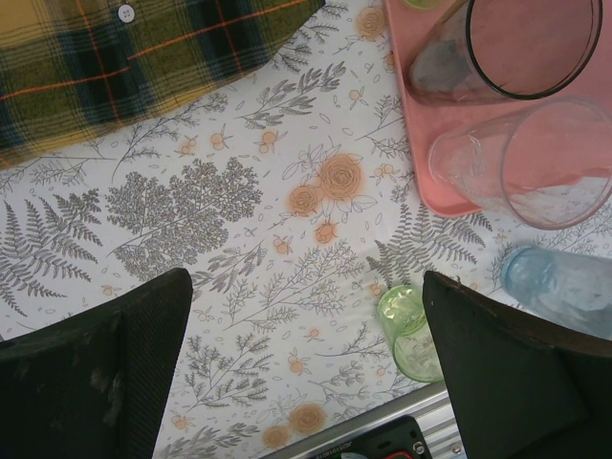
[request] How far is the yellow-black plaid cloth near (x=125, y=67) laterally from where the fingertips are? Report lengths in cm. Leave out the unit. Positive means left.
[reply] 14.9
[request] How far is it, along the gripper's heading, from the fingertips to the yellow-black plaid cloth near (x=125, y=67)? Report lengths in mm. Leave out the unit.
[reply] 214
